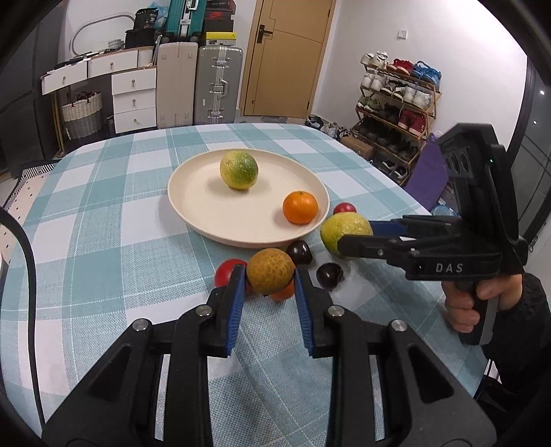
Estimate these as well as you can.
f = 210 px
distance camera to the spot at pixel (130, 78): 1.0 m.
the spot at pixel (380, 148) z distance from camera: 1.5 m.
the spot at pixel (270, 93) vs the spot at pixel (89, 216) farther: The spot at pixel (270, 93).
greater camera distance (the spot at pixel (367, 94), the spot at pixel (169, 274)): The spot at pixel (367, 94).
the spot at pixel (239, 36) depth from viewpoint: 1.5 m.
